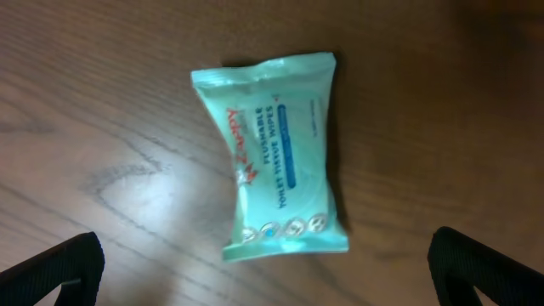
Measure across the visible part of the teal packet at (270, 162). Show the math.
Actual size ≈ 12.2 cm
Opposite edges: (262, 62), (278, 254)
Size in pixels = √((278 - 262)² + (254 - 62)²) = 193 px
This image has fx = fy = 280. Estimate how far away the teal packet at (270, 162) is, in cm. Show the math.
Distance = focal length · actual size / size in pixels = 280 · 12.2 / 193 = 17.7 cm
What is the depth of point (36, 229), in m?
0.218
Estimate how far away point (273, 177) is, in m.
0.163
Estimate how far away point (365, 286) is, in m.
0.211
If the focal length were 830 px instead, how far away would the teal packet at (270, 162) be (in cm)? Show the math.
Distance = focal length · actual size / size in pixels = 830 · 12.2 / 193 = 52.5 cm
